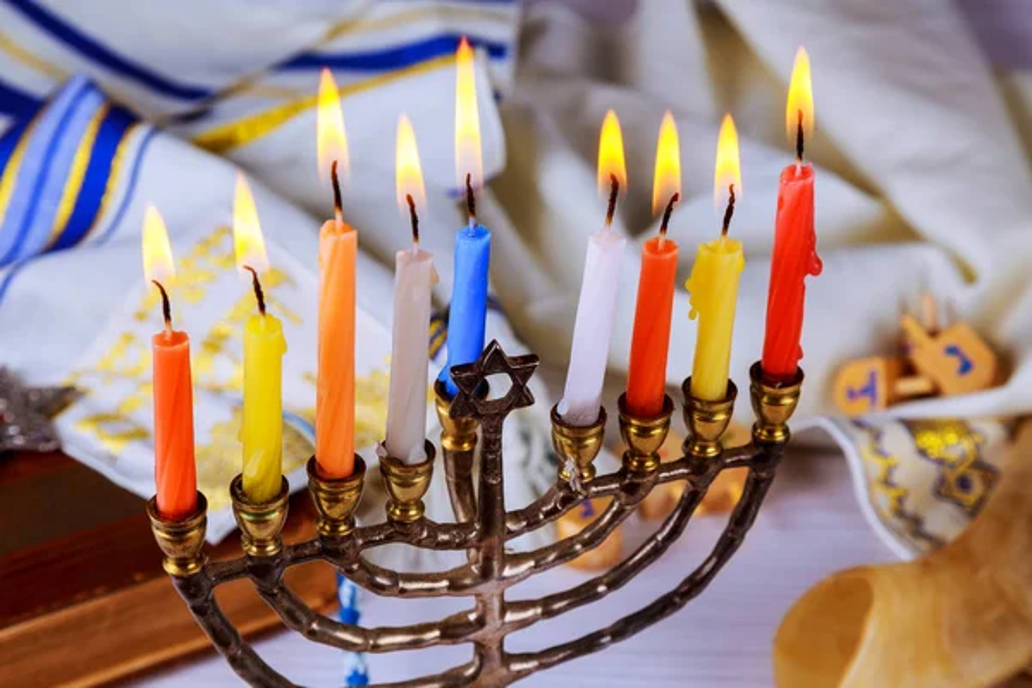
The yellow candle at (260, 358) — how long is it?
Approx. 0.079 metres

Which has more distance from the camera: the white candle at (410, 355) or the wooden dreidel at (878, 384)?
The wooden dreidel

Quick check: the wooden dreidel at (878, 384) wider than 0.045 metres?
No

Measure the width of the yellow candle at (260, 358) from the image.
Approx. 0.008 metres

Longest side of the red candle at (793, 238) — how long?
Approx. 0.085 metres

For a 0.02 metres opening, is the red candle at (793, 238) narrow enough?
Yes

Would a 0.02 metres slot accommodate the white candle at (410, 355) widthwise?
Yes

